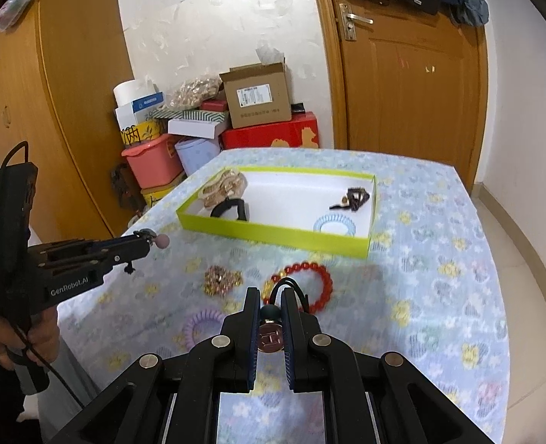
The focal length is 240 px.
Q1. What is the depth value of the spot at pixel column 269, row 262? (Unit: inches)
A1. 10.7 in

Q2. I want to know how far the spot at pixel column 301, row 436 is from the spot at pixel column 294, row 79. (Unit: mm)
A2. 1125 mm

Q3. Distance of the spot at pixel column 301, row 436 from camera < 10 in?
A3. yes

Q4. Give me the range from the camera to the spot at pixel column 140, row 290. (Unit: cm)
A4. 26.1 cm

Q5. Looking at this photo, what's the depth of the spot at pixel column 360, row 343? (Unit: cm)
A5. 17.5 cm

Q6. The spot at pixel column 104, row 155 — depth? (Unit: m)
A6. 0.770 m

